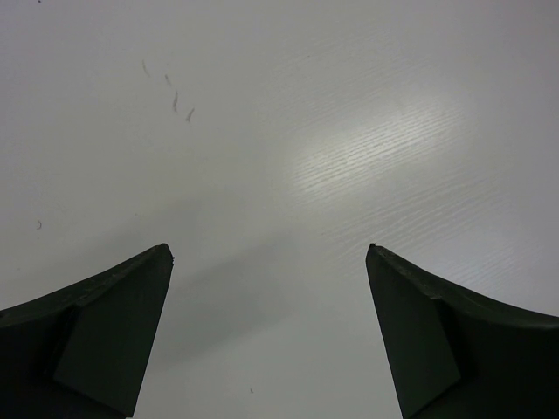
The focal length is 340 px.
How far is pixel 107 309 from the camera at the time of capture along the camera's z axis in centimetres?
9.6

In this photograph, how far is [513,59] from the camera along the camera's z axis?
1.038 feet

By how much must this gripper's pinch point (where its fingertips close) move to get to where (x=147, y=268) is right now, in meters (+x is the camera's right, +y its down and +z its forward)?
(-0.043, 0.003, -0.025)

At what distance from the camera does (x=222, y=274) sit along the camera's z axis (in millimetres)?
312

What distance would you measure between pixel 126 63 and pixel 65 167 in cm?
10.7

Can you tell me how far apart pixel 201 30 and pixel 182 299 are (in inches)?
9.55

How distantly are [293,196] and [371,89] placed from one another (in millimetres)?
121

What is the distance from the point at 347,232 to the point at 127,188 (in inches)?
7.97

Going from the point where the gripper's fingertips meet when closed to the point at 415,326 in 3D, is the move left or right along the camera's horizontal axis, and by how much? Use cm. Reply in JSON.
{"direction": "right", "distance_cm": 4.4}

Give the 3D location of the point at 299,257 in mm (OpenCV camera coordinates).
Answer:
(15, 44, 315)

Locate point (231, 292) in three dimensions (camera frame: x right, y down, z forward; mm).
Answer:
(-47, 76, 313)

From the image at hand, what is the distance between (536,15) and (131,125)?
1.265 ft

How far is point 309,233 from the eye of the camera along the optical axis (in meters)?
0.314

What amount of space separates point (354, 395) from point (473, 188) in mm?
226

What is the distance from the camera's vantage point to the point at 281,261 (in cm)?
31.4

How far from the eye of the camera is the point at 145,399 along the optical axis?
0.314m

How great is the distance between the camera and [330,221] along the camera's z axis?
0.315 m

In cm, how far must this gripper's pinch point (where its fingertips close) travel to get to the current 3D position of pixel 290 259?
16.8

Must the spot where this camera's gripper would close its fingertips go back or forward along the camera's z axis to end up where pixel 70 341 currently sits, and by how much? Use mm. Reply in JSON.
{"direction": "back", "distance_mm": 69}

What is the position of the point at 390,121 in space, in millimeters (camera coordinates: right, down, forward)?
(99, -81, 314)

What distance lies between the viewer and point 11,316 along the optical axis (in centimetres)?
7.5

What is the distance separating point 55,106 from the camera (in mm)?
299
